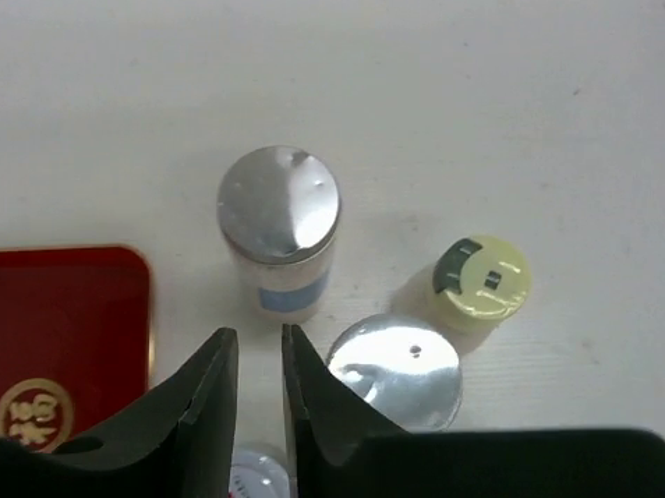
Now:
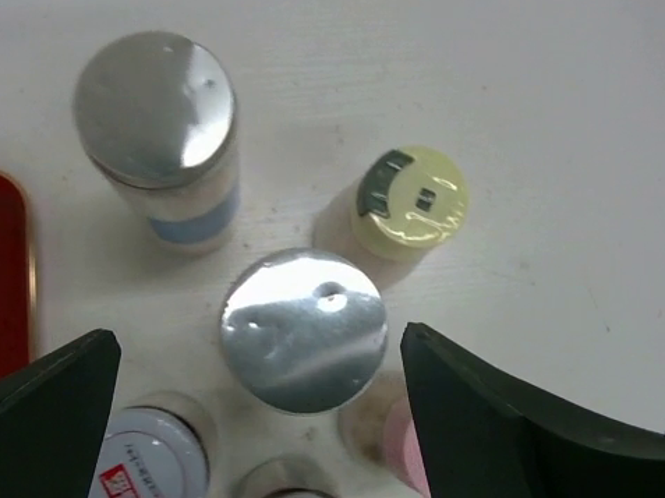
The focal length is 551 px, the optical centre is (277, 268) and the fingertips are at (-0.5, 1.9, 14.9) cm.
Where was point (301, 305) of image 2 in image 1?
[392, 360]
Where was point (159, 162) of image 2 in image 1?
[281, 243]
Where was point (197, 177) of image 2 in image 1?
[308, 256]
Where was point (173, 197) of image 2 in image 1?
[287, 271]
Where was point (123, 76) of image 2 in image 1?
[256, 177]
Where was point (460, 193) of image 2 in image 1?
[523, 275]
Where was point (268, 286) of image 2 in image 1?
[366, 342]
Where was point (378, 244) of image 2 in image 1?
[452, 318]
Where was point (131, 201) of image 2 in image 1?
[245, 275]
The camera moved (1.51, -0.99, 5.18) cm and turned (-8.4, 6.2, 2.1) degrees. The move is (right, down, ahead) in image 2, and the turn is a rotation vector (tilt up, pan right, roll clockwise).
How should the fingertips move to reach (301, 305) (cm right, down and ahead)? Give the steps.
In image 1: (392, 360)
Lens distortion: small
With the camera's turn undone = (392, 360) rotated by (8.4, -6.2, -2.1) degrees = (331, 274)
Disparity in y = 274 - 305 = -31 px
Pixels from centre = 274 - 268 = 6 px
Depth = (focal length * move down - pixels from centre * move ahead) / disparity = (551 * (-0.99) - 6 * 5.18) / (-31) = (-545.49 - 31.08) / (-31) = -576.57 / (-31) = 18.6 cm
Right of the camera = (x - centre x) * depth / focal length = (301 - 277) * 18.6 / 551 = 0.8 cm
Down from the camera = (y - centre y) * depth / focal length = (305 - 268) * 18.6 / 551 = 1.2 cm
Offset = (right, down, depth) - fingertips = (0.8, 1.2, 18.6) - (-0.5, 1.9, 14.9) = (1.3, -0.7, 3.7) cm
Would closing now pinch that exact spot? no
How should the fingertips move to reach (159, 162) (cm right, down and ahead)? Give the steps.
In image 1: (281, 243)
Lens distortion: small
With the camera's turn undone = (281, 243) rotated by (8.4, -6.2, -2.1) degrees = (218, 161)
Disparity in x = 218 - 159 = 59 px
Pixels from centre = 218 - 277 = -59 px
Depth = (focal length * move right - pixels from centre * move ahead) / disparity = (551 * 1.51 - (-59) * 5.18) / 59 = (832.01 - (-305.62)) / 59 = 1137.63 / 59 = 19.3 cm
Right of the camera = (x - centre x) * depth / focal length = (159 - 277) * 19.3 / 551 = -4.1 cm
Down from the camera = (y - centre y) * depth / focal length = (162 - 268) * 19.3 / 551 = -3.7 cm
Offset = (right, down, depth) - fingertips = (-4.1, -3.7, 19.3) - (-0.5, 1.9, 14.9) = (-3.6, -5.6, 4.4) cm
Would closing now pinch that exact spot? no
